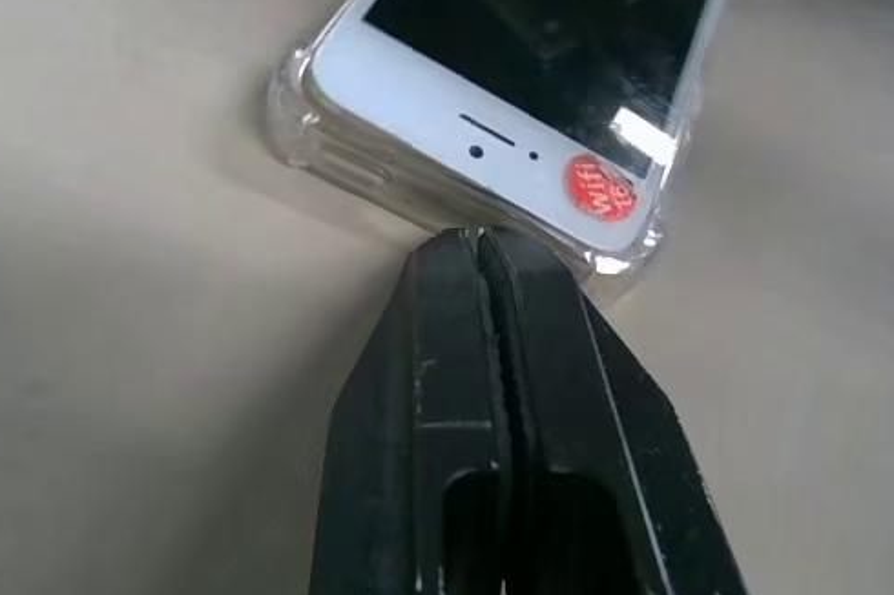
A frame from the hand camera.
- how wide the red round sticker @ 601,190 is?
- 1.1 cm
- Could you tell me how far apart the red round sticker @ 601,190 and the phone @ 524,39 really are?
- 2.9 cm
